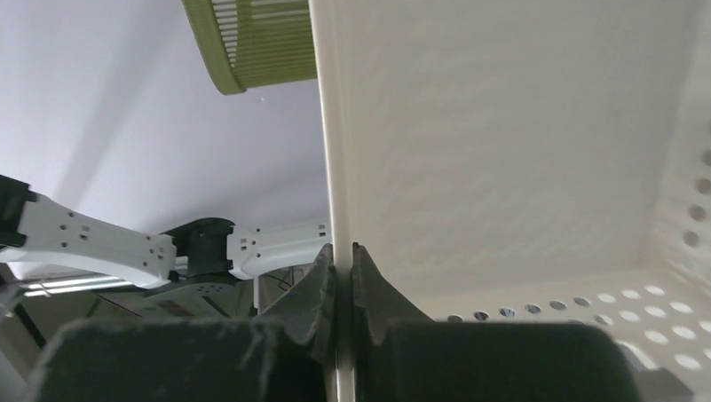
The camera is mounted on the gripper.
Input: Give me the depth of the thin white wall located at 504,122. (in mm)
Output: The depth is 196 millimetres.
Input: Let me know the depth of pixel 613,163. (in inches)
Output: Somewhere near 8.2 inches.
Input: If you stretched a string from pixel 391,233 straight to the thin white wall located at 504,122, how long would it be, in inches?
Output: Roughly 3.2 inches in a straight line.
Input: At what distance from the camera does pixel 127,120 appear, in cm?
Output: Pixel 127,120 sits about 70.0 centimetres away.
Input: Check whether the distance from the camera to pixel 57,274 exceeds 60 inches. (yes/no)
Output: no
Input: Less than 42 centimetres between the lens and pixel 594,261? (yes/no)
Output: yes
